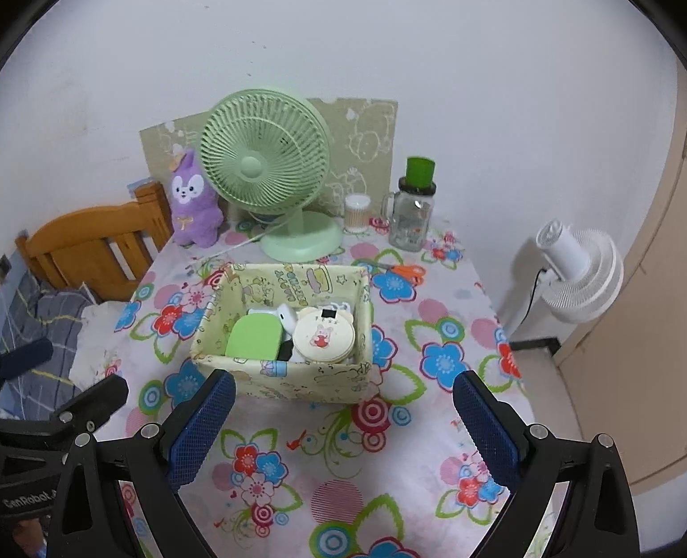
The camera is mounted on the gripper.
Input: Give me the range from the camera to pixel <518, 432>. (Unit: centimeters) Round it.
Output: Around 6 centimeters.
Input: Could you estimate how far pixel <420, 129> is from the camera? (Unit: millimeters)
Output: Around 516 millimeters.
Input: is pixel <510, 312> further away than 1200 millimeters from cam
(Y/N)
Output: N.
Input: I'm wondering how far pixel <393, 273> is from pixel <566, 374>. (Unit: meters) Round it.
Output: Around 1.28 meters.
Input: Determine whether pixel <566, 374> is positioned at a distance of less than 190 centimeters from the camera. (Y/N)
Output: Y.
